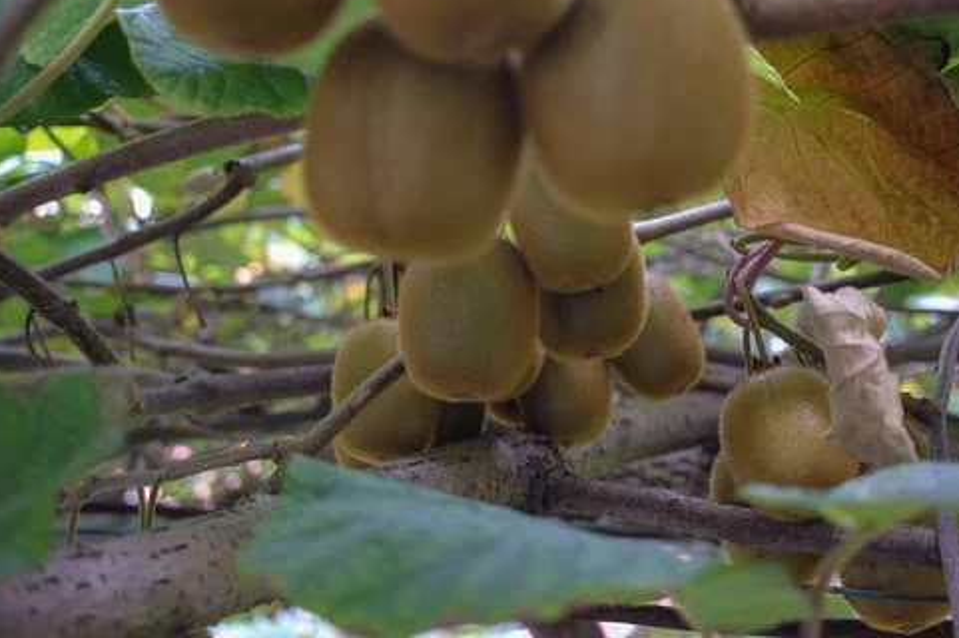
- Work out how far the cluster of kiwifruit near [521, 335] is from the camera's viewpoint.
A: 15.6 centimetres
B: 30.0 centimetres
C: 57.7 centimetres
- C: 57.7 centimetres
